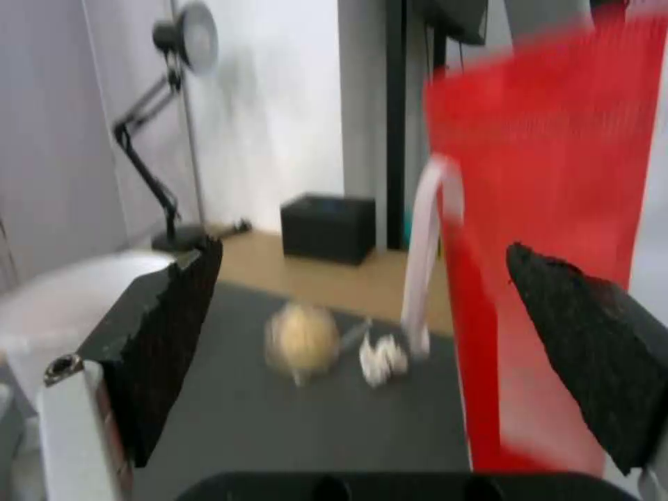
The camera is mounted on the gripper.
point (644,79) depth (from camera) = 10.5 cm
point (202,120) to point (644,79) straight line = 114.6 cm
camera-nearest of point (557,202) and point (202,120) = point (557,202)
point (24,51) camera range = 101.2 cm
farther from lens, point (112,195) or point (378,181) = point (112,195)
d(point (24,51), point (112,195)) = 41.9 cm
